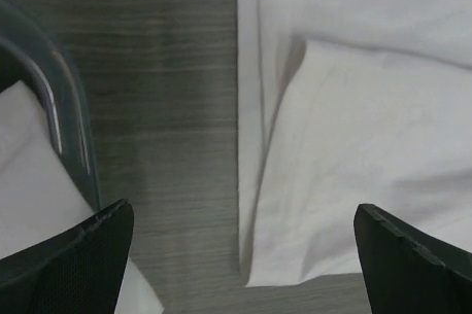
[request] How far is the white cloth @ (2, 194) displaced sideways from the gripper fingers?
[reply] 8.6 centimetres to the left
